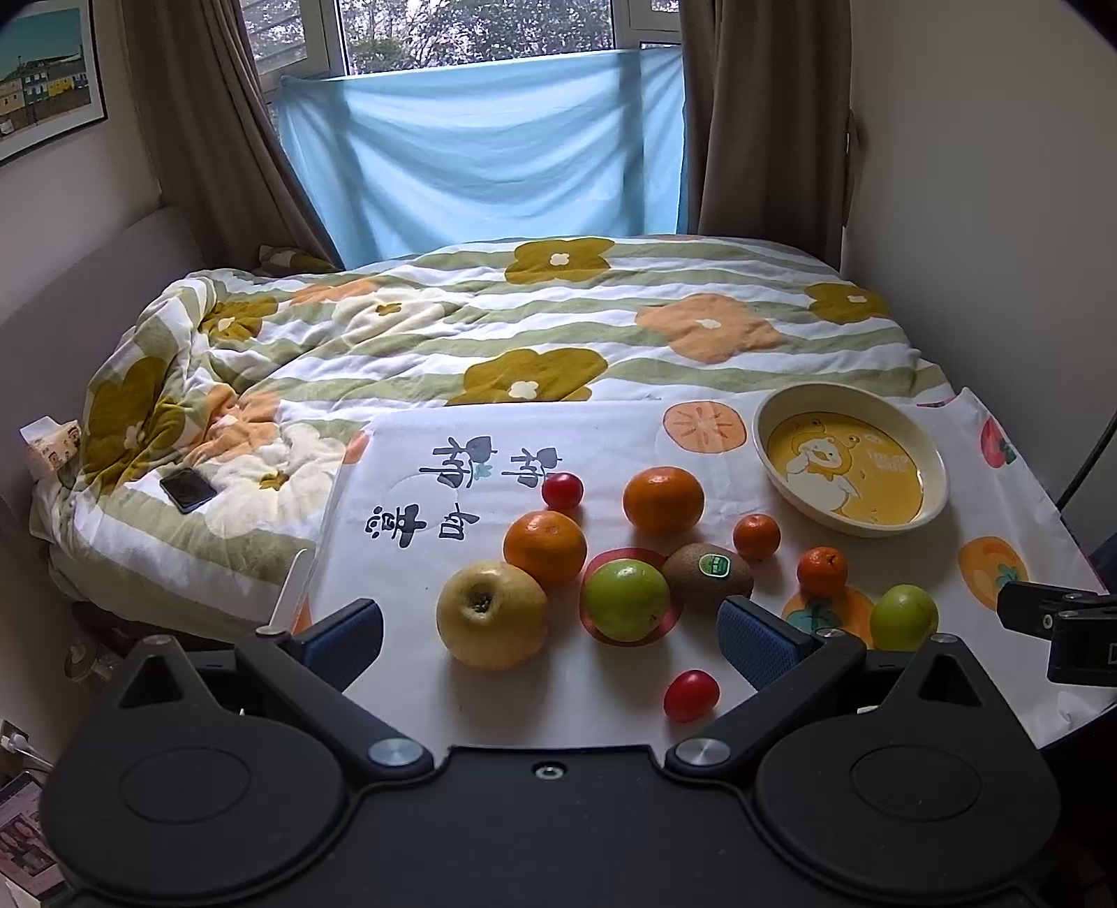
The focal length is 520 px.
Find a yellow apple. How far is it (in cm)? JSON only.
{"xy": [490, 612], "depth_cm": 29.9}
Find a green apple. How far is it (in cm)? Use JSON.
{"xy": [626, 597], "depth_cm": 31.4}
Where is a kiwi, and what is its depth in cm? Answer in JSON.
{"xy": [704, 572], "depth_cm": 33.1}
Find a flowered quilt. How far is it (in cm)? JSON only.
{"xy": [246, 379], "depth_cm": 98.2}
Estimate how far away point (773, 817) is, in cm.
4.7
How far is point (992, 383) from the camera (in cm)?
80.7
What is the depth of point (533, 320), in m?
1.039
